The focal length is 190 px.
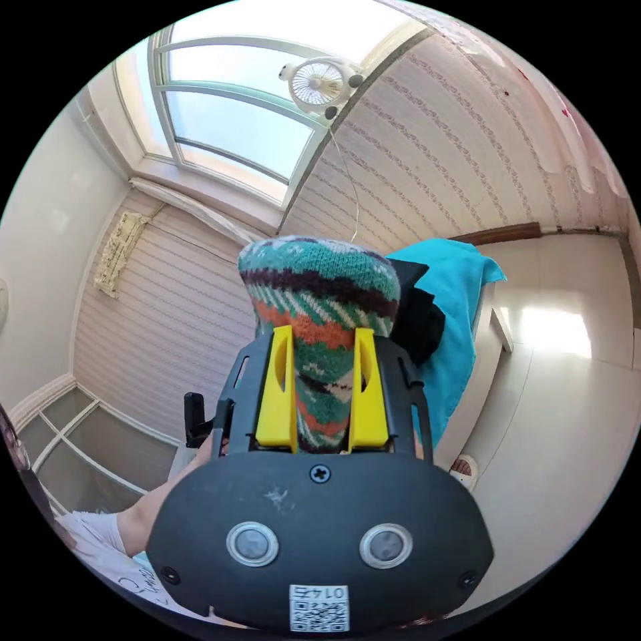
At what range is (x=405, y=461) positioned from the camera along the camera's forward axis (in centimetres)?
4.5

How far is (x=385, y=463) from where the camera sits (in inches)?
1.78

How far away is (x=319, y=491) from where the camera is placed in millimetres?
40

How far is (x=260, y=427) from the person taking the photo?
62 millimetres

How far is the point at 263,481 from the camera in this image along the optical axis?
0.041m

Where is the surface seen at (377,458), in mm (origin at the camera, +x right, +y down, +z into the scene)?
(17, 39, 47)

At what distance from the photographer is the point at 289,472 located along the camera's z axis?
44mm

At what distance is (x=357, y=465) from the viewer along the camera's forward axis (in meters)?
0.045

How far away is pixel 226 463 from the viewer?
0.045 meters

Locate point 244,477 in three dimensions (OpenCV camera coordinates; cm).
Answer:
(-2.3, 4.4, 4.2)

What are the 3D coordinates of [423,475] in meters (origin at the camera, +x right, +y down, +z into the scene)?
(0.031, 0.044, 0.041)

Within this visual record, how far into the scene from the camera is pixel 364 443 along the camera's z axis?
0.059 metres
